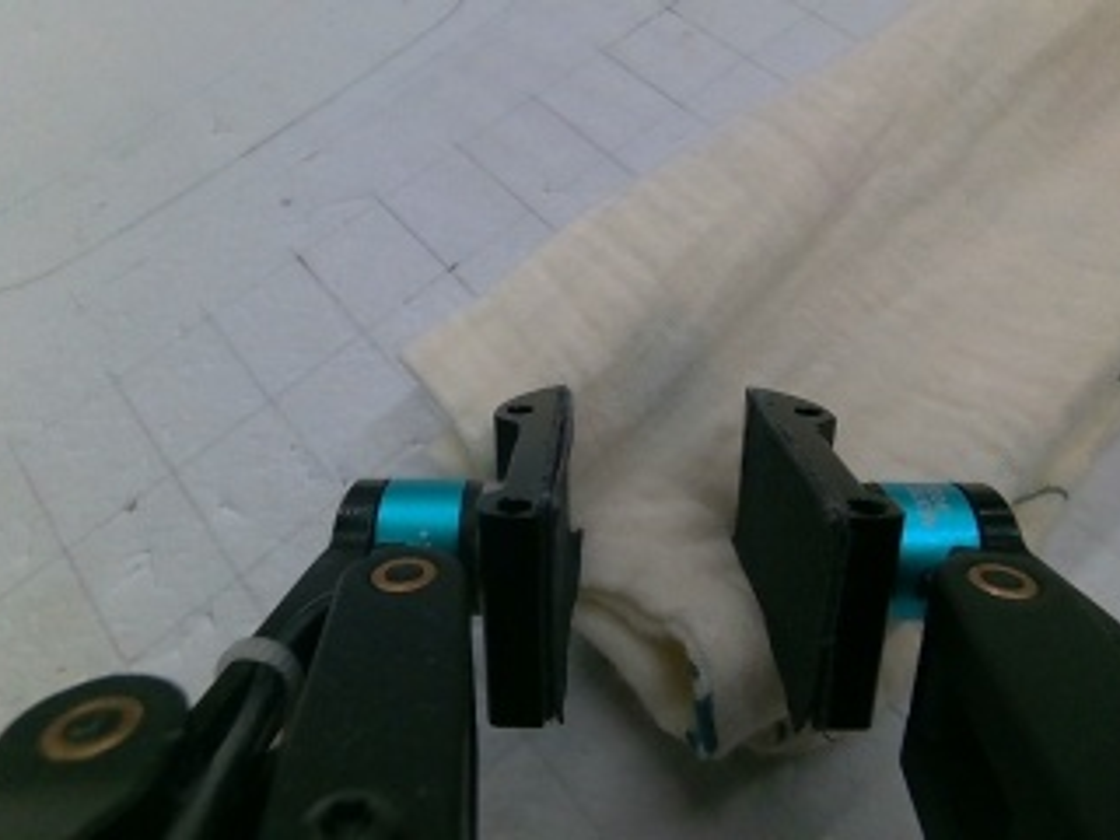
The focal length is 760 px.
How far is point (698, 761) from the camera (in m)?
0.100
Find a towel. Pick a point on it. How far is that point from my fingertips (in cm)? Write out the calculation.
Where the fingertips would meet: pixel (649, 469), depth ≈ 11.4 cm
Towel: pixel (946, 246), depth ≈ 12.5 cm
Ahead = object depth - fingertip depth = 12.5 - 11.4 = 1.1 cm
Right of the fingertips ≈ 5.0 cm
Down from the fingertips ≈ -3.6 cm
Total distance = √(ahead² + right² + down²) = √(1.1² + 5.0² + (-3.6)²) = 6.3 cm
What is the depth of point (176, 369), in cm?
13.6
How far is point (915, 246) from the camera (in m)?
0.125
